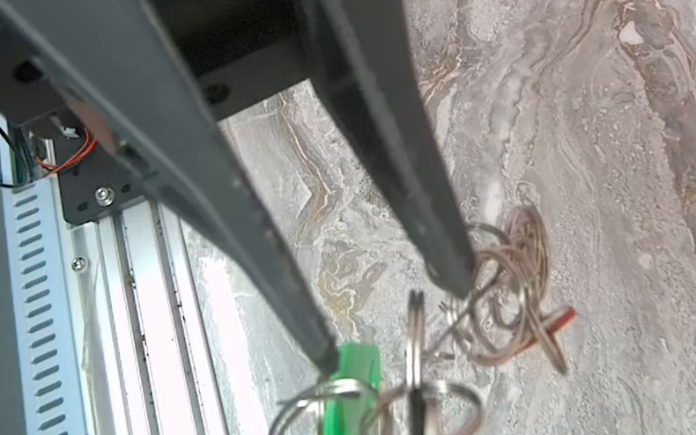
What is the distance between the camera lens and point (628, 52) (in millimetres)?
445

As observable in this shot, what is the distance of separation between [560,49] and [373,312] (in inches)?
9.67

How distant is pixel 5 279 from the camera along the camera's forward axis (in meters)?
0.50

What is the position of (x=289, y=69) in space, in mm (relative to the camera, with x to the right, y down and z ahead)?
(-14, -37, 156)

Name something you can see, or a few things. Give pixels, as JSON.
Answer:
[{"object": "green tag", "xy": [339, 423]}]

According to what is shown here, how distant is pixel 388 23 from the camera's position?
111 millimetres

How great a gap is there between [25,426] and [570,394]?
371mm

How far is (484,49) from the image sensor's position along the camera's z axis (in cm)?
47.1

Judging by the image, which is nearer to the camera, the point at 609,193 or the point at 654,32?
the point at 609,193

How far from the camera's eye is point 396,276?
1.426ft

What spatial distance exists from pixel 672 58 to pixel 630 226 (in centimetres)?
14.0

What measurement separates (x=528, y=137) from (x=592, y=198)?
0.212ft

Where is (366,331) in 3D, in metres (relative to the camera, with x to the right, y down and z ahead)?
(0.017, 0.073, 0.429)

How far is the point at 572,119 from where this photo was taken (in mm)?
439

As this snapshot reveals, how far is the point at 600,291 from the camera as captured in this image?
1.314 feet

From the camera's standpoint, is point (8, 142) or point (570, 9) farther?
point (8, 142)

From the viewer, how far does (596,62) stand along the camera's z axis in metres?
0.45

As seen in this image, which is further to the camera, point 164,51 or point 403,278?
point 403,278
